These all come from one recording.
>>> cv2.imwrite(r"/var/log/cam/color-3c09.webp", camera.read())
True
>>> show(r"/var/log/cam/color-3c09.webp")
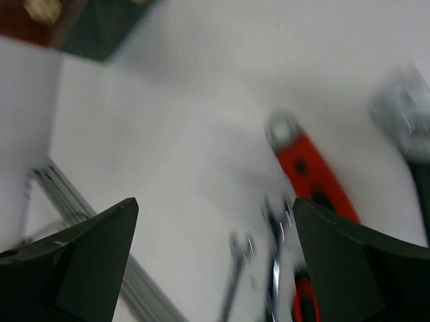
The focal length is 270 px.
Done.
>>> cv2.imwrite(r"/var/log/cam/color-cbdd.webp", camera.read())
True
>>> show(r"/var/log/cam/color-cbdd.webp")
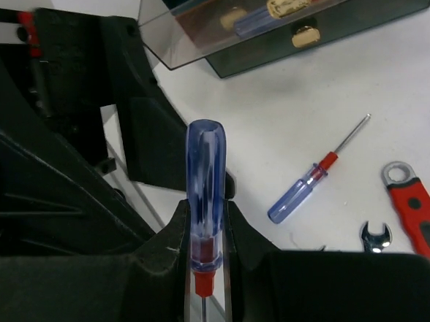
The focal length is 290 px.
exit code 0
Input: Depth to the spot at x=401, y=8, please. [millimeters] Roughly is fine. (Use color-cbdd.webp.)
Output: 401 mm
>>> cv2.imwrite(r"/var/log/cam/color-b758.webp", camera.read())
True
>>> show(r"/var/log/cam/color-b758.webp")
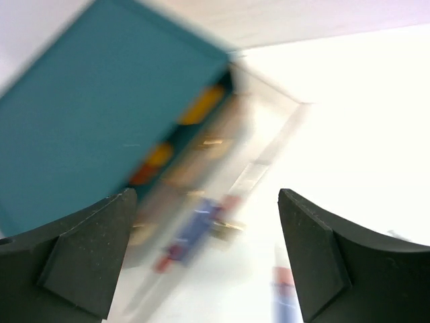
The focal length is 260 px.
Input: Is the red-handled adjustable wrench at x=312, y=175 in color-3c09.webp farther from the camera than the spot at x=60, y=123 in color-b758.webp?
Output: no
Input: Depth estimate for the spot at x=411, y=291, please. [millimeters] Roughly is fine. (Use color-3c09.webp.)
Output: 60 mm
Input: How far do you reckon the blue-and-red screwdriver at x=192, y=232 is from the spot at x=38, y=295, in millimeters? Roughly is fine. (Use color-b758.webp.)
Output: 242 mm
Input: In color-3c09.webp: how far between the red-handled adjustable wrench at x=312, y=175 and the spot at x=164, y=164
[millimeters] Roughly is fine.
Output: 201 mm
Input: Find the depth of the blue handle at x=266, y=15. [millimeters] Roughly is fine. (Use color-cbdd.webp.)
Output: 307 mm
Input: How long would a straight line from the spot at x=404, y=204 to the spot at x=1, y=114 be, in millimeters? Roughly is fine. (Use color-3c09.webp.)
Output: 784 mm
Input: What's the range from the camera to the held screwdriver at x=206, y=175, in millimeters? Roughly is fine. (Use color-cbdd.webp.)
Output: 134 mm
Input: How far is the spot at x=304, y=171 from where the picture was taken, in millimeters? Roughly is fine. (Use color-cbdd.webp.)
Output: 397 mm
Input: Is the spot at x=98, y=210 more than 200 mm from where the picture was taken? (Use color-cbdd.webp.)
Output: no
